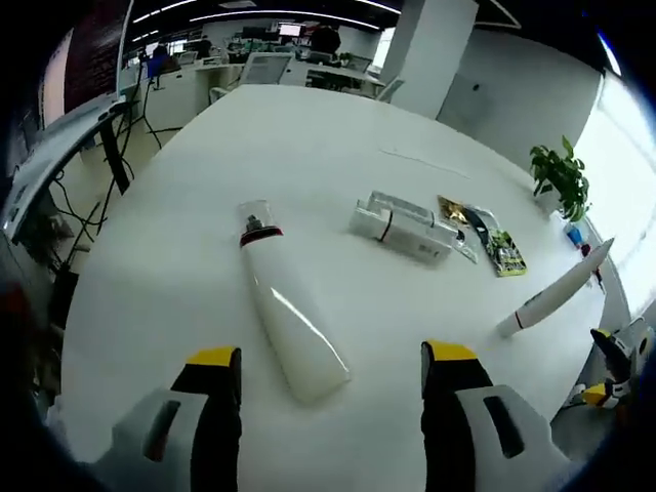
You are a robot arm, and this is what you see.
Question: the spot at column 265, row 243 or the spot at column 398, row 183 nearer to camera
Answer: The spot at column 265, row 243

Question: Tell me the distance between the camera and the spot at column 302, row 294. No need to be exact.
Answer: 6 inches

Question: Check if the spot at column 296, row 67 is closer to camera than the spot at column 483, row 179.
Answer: No

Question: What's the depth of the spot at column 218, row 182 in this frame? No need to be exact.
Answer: 10 inches

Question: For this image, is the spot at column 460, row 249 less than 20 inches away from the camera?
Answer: Yes

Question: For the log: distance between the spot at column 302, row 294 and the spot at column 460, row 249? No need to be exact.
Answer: 9 inches

